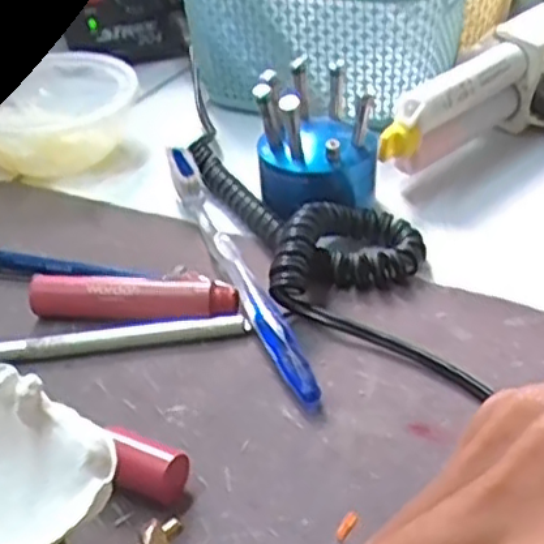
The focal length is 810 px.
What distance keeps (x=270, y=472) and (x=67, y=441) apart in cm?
7.7

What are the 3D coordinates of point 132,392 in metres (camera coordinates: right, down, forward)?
(-0.054, 0.046, 0.311)

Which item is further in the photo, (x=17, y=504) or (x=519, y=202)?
(x=519, y=202)

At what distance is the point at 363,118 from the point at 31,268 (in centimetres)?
16.8

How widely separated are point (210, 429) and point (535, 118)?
0.282m

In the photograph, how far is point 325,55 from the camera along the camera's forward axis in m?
0.464

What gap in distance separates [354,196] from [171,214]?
0.310ft

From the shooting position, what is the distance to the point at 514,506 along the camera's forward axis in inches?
5.21

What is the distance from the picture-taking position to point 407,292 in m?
0.351

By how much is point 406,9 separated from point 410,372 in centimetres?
21.9

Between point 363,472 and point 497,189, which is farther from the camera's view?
point 497,189

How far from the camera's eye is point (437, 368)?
306 mm

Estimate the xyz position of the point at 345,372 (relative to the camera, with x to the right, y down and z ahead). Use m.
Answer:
(0.028, 0.039, 0.312)

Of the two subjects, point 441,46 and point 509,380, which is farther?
point 441,46

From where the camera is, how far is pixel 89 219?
16.45 inches

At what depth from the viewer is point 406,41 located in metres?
0.447

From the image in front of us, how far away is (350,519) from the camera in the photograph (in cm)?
25.3

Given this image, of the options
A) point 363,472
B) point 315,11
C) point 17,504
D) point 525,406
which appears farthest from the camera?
point 315,11

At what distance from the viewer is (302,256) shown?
33.6 cm

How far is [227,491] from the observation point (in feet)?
0.879

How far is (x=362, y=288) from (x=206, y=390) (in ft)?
0.294

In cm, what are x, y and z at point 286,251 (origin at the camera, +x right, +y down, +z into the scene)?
(0.6, -0.9, 34.0)

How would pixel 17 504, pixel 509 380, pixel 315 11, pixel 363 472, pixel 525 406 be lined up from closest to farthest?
pixel 525 406 < pixel 17 504 < pixel 363 472 < pixel 509 380 < pixel 315 11
